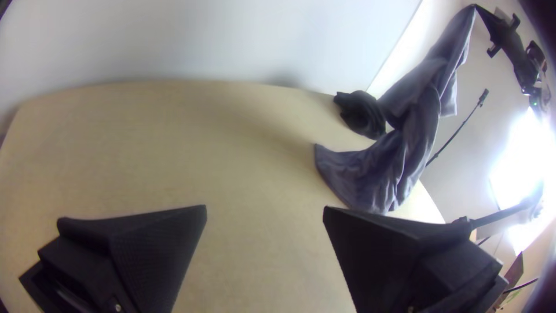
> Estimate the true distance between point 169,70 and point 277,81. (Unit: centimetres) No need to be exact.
41 cm.
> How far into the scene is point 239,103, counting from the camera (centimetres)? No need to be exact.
46 cm.
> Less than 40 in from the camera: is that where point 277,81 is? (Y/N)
Y.
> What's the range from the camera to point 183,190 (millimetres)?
266 mm.
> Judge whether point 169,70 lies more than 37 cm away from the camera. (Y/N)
Y.
